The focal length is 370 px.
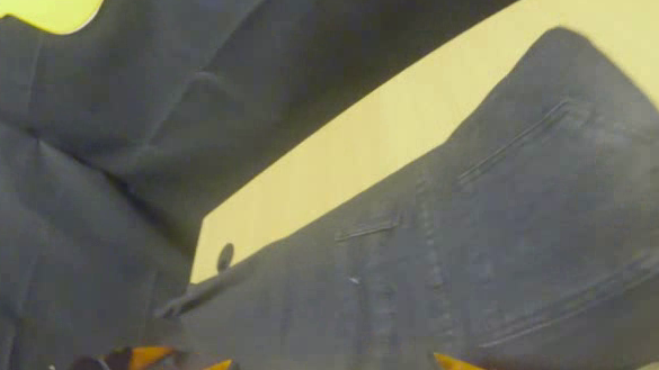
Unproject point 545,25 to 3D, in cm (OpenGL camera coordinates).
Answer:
(22.3, 19.3, -29.3)

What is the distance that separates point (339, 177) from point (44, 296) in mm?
1092

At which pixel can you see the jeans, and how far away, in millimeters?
(517, 246), 167 millimeters

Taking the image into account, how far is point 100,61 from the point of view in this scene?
2.261 ft

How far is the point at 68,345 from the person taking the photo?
820mm

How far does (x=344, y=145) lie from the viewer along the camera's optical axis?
463 mm

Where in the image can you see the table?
(619, 33)

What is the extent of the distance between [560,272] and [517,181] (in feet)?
0.211

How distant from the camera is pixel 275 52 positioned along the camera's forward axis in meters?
0.617

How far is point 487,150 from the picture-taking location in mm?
210

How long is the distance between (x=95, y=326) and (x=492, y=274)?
1.208m

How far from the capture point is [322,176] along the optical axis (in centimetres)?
46.1

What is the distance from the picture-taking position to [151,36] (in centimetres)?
62.9

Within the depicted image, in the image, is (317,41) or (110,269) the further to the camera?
(110,269)

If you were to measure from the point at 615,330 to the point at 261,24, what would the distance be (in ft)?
2.156

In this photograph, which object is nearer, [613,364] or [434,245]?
[613,364]

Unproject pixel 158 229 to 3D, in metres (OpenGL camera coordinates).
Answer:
(-0.603, -0.172, -1.161)

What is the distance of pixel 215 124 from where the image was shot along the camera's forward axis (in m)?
0.786

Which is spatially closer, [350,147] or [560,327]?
[560,327]
